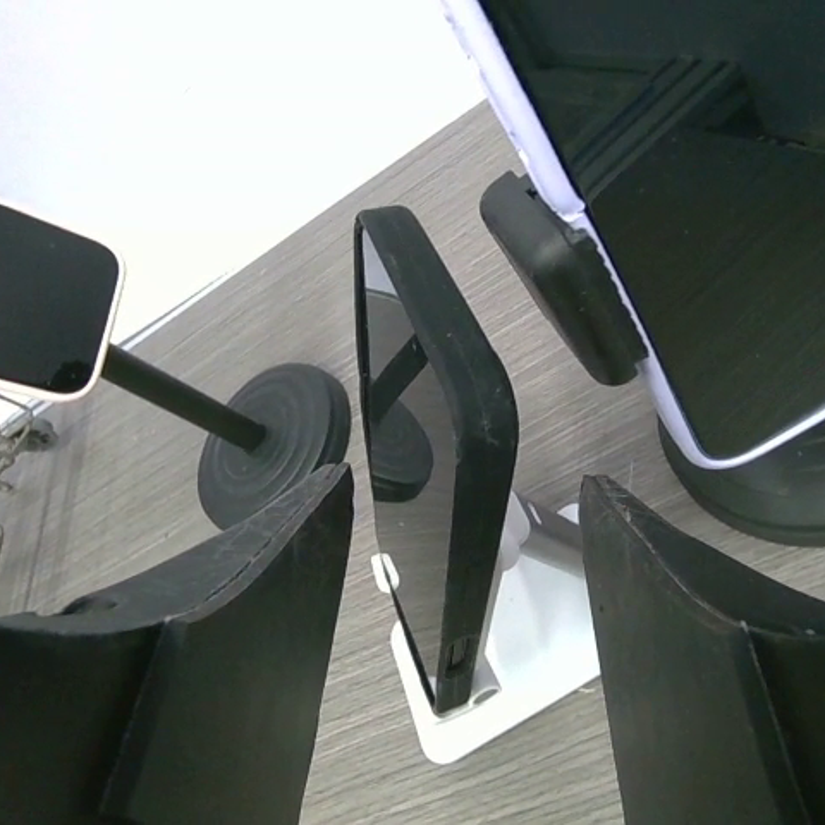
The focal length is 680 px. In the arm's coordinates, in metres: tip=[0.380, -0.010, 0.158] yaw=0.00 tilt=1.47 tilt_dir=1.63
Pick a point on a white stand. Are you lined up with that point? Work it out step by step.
White stand: pixel (538, 653)
Where the gripper would land if lowered straight down: (462, 492)
Gap right in the image: about -0.048 m, after correcting for the viewing angle (in raw pixels, the point is right of the landing spot)
Gap up in the image: about -0.002 m
Image right, in the arm's axes = (cos(yaw), sin(yaw)) = (cos(0.00), sin(0.00)) = (1.000, 0.000)
Image up, in the arm's axes = (-sin(yaw), cos(yaw)) = (0.000, 1.000)
Move = gap right * image right + gap up * image up = -0.048 * (1.000, 0.000) + (-0.002) * (0.000, 1.000) = (-0.048, -0.002) m
New position = tip + move = (0.380, -0.010) + (-0.048, -0.002) = (0.332, -0.012) m
Length of the move = sqrt((-0.048)^2 + (-0.002)^2) = 0.048 m
Lined up (within 0.02 m)? 0.048 >= 0.02, so no
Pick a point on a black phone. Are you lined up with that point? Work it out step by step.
Black phone: pixel (440, 413)
Where the gripper would land if lowered straight down: (462, 492)
Gap right in the image: about 0.013 m, after correcting for the viewing angle (in raw pixels, the point is left of the landing spot)
Gap up in the image: about 0.001 m
Image right, in the arm's axes = (cos(yaw), sin(yaw)) = (cos(0.00), sin(0.00)) = (1.000, 0.000)
Image up, in the arm's axes = (-sin(yaw), cos(yaw)) = (0.000, 1.000)
Move = gap right * image right + gap up * image up = 0.013 * (1.000, 0.000) + 0.001 * (0.000, 1.000) = (0.013, 0.001) m
New position = tip + move = (0.380, -0.010) + (0.013, 0.001) = (0.393, -0.009) m
Length of the move = sqrt(0.013^2 + 0.001^2) = 0.013 m
Lined up (within 0.02 m)? 0.013 < 0.02, so yes
